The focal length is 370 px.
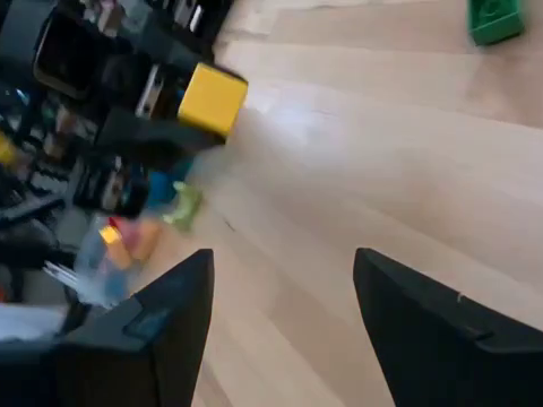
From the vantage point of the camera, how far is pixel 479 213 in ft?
0.829

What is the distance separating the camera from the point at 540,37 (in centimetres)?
25.8

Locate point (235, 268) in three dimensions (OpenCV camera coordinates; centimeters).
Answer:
(-4.1, 7.4, 42.2)

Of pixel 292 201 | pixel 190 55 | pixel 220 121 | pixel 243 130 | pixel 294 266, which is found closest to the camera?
pixel 220 121

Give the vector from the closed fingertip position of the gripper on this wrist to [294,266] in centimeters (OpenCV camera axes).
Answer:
(1.6, 4.2, 24.9)

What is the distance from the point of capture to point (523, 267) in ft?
0.740

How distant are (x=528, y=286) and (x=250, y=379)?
250 mm

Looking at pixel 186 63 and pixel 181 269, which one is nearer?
pixel 181 269

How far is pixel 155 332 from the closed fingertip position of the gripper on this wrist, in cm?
5.7

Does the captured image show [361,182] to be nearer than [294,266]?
Yes

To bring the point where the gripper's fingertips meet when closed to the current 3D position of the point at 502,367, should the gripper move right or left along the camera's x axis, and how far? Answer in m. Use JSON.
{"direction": "right", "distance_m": 0.027}

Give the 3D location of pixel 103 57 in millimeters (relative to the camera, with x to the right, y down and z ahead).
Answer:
(-113, -99, 241)

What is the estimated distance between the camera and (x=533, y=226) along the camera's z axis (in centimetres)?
22.8

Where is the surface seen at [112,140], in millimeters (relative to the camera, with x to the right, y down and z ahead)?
(-99, -39, 224)

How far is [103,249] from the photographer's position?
23.35 inches

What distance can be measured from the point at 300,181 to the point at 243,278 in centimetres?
12.4

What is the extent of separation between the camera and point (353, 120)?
1.180ft

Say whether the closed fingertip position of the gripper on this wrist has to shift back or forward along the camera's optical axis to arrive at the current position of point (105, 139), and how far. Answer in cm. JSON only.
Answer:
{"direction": "forward", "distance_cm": 11.4}

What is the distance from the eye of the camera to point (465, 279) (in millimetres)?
246

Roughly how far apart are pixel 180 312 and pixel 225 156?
0.457 m

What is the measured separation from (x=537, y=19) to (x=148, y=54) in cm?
27.0

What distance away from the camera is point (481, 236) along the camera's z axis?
24.7 cm

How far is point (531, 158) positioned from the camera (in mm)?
240

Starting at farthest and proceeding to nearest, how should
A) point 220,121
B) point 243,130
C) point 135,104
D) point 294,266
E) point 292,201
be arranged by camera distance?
point 243,130 → point 292,201 → point 294,266 → point 135,104 → point 220,121

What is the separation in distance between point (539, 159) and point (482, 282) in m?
0.085

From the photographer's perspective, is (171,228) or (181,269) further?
(171,228)

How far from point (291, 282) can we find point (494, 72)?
23.8 centimetres
